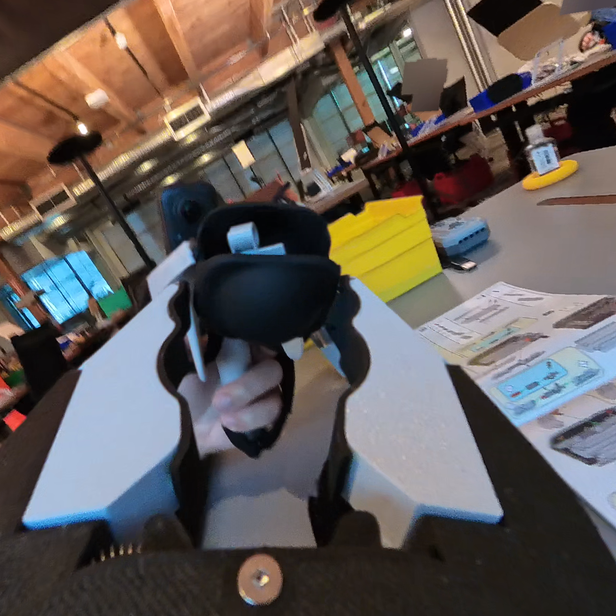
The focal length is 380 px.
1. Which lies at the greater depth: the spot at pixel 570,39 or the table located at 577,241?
the spot at pixel 570,39
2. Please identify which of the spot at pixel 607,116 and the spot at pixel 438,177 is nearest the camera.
the spot at pixel 607,116
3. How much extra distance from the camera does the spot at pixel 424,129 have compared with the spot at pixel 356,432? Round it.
3.5 metres
